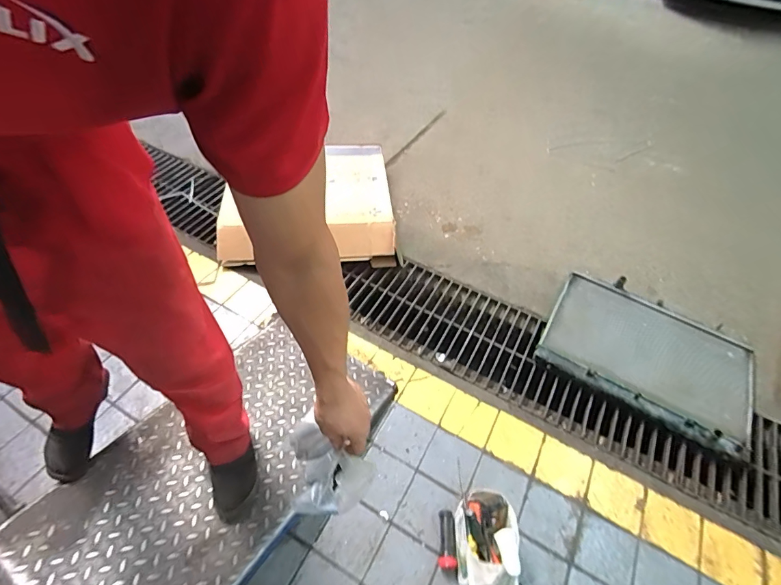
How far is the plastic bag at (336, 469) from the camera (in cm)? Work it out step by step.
Endpoints: (313, 409), (313, 515)
Physical span ≈ 17.5 cm
Span in the image = 515 - 409 = 106 px
Focal length ≈ 410 px
Depth = focal length · physical span / span in the image = 410 · 17.5 / 106 = 67.7 cm
